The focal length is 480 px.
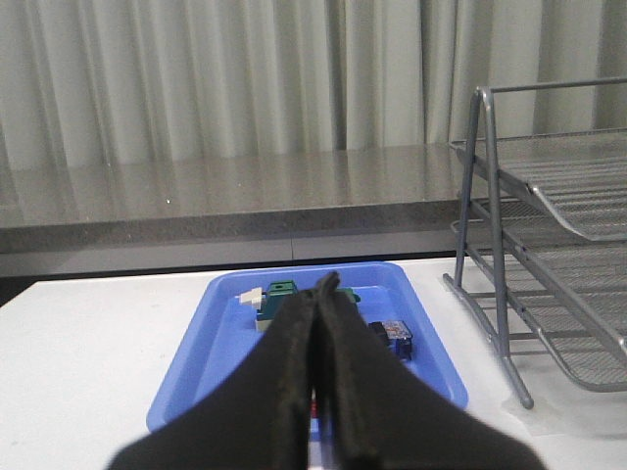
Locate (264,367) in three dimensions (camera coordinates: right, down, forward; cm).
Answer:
(-0.9, 2.7, 8.3)

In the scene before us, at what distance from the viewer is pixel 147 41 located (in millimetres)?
1227

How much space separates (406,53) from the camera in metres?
1.203

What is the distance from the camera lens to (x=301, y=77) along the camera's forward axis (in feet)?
4.134

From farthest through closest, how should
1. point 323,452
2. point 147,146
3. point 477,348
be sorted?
point 147,146 > point 477,348 > point 323,452

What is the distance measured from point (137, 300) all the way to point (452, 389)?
0.463m

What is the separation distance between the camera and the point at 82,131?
4.214 ft

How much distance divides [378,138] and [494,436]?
126.2 cm

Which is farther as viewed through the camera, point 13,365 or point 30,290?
point 30,290

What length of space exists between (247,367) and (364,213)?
2.165 feet

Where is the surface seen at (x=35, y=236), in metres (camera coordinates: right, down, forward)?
(-0.433, 0.036, 0.754)

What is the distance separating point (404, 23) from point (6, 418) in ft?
3.625

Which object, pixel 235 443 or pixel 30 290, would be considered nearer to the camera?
pixel 235 443

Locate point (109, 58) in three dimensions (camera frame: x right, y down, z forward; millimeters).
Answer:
(-517, -391, 1222)

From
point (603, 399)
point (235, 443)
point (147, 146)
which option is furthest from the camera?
point (147, 146)

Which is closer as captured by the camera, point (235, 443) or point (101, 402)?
point (235, 443)

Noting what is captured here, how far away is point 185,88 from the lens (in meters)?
1.262

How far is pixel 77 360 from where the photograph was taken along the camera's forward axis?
0.542 metres

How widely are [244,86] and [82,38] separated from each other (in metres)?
0.426

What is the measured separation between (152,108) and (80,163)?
9.54 inches

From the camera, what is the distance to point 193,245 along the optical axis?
0.760 meters

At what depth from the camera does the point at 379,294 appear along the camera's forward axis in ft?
2.100

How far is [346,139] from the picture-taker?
1.301 meters
